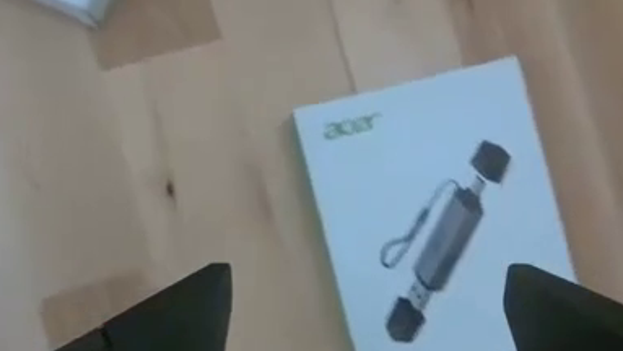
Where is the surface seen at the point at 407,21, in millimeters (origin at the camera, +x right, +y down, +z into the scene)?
(38, -60, 206)

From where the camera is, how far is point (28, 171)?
0.632 ft

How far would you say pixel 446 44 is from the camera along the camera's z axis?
0.678 ft

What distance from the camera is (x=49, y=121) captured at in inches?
7.66

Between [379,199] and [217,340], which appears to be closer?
[217,340]

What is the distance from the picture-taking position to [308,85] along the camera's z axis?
7.95 inches

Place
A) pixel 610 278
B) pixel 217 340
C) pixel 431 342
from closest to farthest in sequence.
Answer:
1. pixel 217 340
2. pixel 431 342
3. pixel 610 278

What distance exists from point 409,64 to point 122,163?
0.375 feet

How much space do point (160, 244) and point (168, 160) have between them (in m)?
0.031

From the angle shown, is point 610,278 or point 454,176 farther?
point 610,278

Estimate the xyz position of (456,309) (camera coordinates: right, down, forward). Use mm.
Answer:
(50, 47, 181)

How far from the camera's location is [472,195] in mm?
184

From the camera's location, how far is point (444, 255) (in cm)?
18.2

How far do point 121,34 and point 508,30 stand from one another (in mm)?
149

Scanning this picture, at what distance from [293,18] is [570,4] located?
11.2 centimetres

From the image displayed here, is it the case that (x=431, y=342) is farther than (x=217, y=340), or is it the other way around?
(x=431, y=342)

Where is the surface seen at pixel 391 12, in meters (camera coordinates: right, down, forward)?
(0.031, -0.063, 0.206)

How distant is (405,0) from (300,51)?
0.152ft

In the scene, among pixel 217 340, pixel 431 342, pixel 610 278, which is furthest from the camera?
pixel 610 278

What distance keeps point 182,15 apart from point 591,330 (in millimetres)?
174

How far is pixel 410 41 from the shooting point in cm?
20.6

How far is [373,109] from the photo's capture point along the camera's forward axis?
185 mm

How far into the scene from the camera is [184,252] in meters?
0.194
